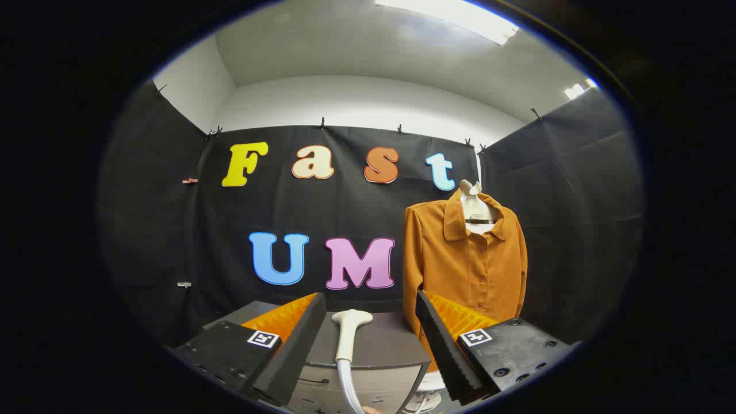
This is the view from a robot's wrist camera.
Give the pixel coordinates of a grey cabinet. column 385, row 350
Can you tell if the spot at column 360, row 238 is closer to the camera than the spot at column 399, row 83? (Y/N) Y
Judging from the image, how far is the spot at column 427, row 268 from the spot at column 488, row 123? Use metres. Looks like 1.906 metres.
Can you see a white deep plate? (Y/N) N
